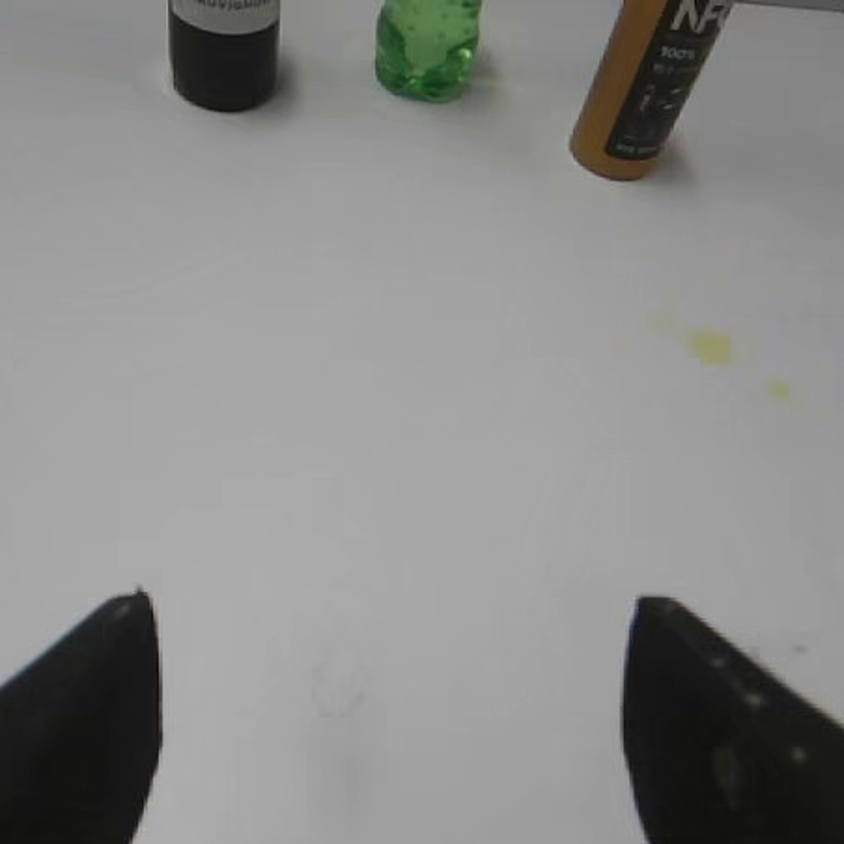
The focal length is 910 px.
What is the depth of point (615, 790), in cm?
30.8
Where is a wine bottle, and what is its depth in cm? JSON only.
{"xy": [225, 42], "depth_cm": 46.9}
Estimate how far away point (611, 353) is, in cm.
42.5
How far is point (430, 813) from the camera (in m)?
0.298
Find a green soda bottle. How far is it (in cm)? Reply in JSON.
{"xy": [428, 38], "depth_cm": 49.5}
